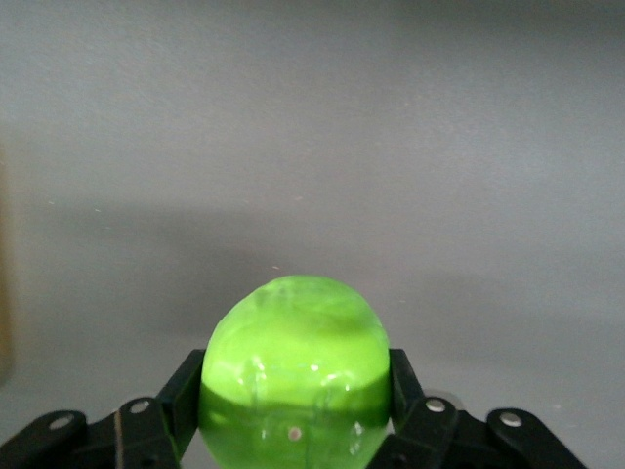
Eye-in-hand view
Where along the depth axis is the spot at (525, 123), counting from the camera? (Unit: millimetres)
I'd say 299 mm.
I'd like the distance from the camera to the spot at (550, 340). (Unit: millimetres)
I'd estimate 336 mm.
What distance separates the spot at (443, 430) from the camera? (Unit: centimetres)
Somewhere near 9.9 cm.
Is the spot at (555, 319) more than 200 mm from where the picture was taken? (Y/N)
Y
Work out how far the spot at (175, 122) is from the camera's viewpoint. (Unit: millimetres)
312 mm or so.
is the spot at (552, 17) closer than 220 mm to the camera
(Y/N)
N
